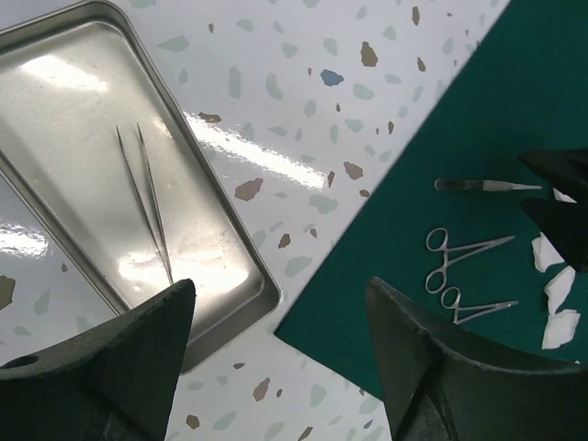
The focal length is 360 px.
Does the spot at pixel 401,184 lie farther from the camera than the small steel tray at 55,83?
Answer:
yes
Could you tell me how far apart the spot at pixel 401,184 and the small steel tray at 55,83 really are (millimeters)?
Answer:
The estimated distance from the small steel tray at 55,83 to the spot at pixel 401,184 is 257 mm.
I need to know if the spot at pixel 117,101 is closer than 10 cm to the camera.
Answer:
no
